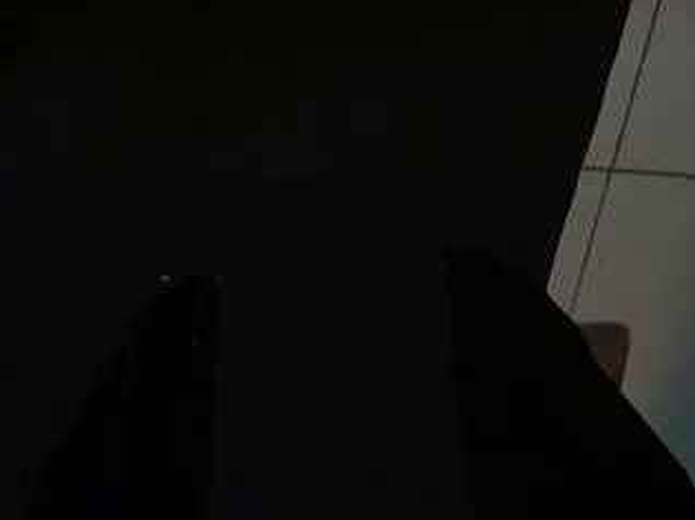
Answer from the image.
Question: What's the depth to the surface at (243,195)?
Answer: ~0.675 meters

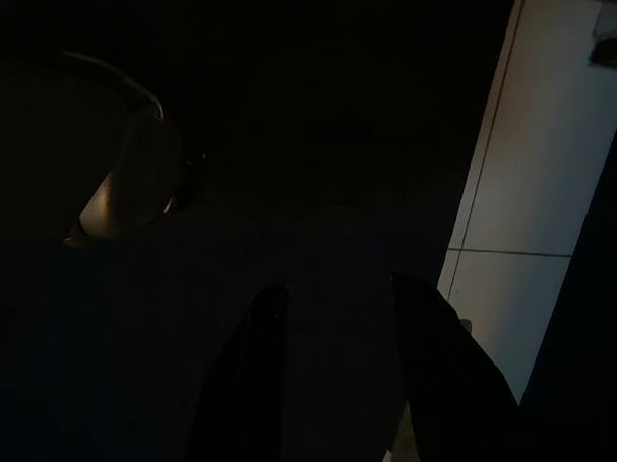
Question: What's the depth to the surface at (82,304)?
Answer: ~0.641 meters

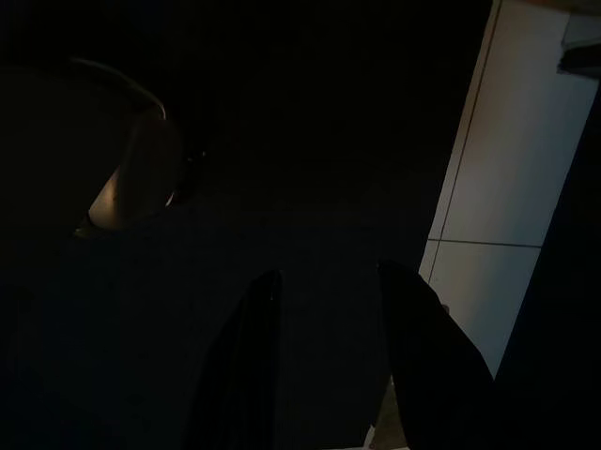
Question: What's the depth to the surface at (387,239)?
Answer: ~0.719 meters

